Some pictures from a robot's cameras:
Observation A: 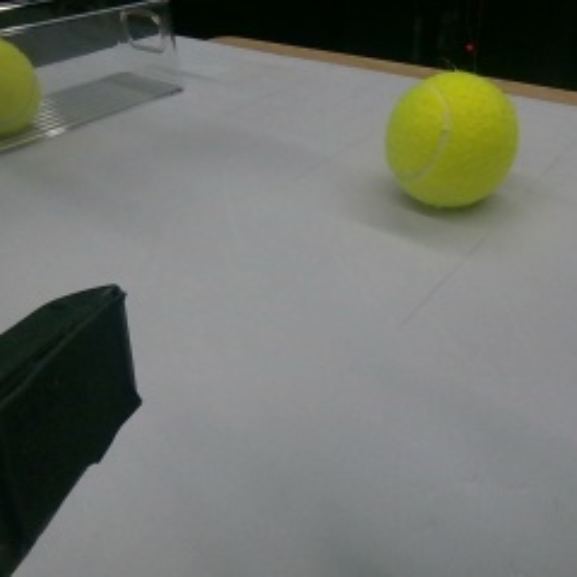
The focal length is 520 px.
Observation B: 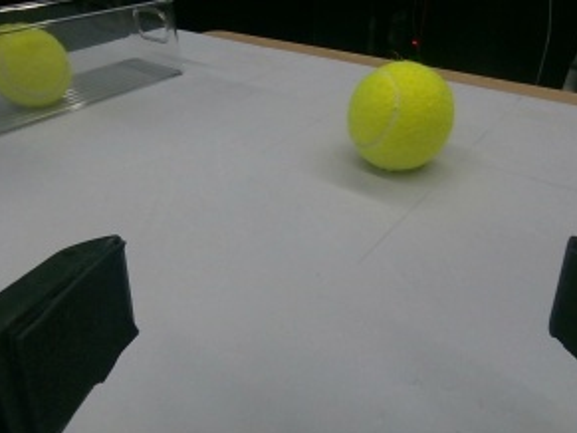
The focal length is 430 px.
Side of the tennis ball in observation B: right.
